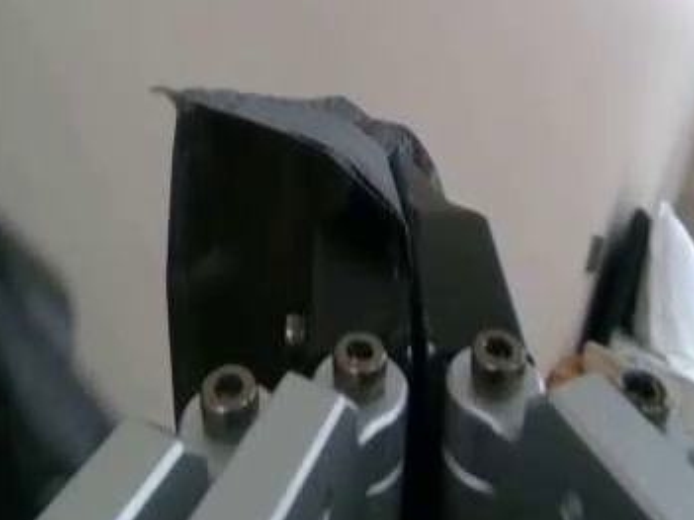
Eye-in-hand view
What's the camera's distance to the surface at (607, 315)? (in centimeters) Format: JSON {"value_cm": 231.9}
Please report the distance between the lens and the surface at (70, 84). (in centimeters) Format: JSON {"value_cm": 29.5}
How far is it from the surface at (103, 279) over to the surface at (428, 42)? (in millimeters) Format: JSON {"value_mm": 376}
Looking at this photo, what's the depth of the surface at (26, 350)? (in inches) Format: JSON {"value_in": 10.1}
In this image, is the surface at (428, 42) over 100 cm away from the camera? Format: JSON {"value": false}
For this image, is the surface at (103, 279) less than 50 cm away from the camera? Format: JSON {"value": true}
